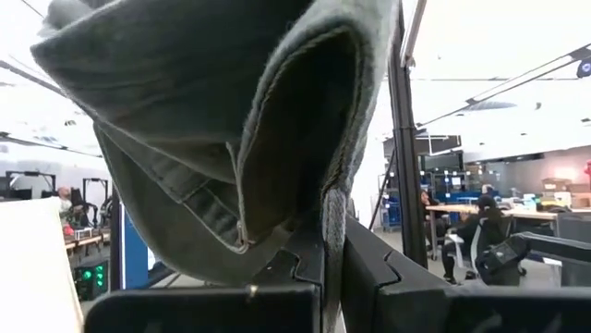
[INFO] depth reading for the spot at (308,29) (centimeters): 8
[INFO] the spot at (506,274) minus the spot at (379,251) depth (centimeters): 56
[INFO] nearer the camera, the spot at (395,93) or the spot at (65,265): spot at (65,265)
[INFO] the spot at (421,233) or the spot at (130,242) farther away: spot at (130,242)
